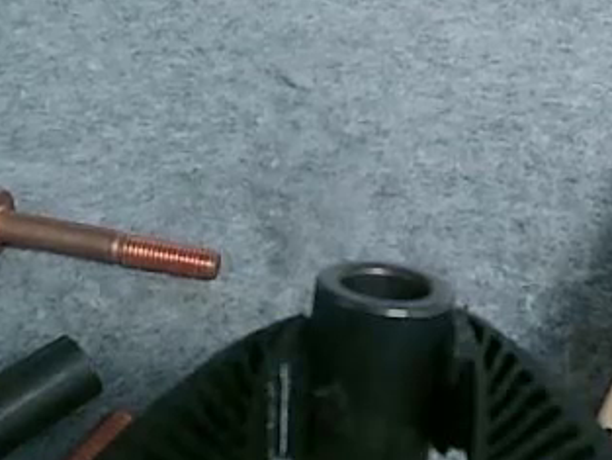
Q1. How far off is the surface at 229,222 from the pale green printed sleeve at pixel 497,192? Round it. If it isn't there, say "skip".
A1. skip

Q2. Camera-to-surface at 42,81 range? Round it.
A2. 0.33 m

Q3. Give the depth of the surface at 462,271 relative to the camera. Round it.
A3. 0.27 m

